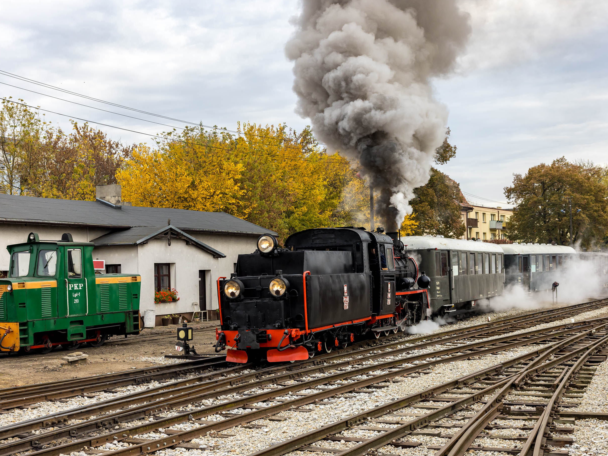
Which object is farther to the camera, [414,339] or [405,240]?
[405,240]

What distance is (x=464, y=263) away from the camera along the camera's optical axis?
21694 mm

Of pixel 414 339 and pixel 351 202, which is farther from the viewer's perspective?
pixel 351 202

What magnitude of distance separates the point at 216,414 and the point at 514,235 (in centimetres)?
5144

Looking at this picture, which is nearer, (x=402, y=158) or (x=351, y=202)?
(x=402, y=158)

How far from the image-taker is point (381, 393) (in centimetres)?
902

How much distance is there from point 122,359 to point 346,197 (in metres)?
26.2

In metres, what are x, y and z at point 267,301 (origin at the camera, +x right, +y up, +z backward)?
(-0.68, -1.36, -11.18)

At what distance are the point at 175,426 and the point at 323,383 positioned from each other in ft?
10.2

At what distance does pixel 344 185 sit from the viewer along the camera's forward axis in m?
39.4

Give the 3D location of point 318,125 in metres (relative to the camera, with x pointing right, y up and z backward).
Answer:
(0.50, 3.42, -19.90)

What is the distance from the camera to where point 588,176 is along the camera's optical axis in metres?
54.8

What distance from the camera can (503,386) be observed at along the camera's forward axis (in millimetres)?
9045

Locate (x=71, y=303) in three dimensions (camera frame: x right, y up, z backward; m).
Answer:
(-5.69, -1.85, -14.93)

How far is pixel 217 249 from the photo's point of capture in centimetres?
2588

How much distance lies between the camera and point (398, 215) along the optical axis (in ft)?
59.5

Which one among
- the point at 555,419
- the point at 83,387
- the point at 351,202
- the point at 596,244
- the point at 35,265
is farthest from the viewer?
the point at 596,244

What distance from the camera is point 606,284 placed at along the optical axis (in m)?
46.1

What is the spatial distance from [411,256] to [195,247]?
377 inches

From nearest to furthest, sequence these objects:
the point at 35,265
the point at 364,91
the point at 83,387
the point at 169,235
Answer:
the point at 83,387, the point at 35,265, the point at 364,91, the point at 169,235

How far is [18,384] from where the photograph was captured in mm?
10867

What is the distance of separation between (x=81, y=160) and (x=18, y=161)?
12.8 meters

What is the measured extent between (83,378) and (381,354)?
583 centimetres
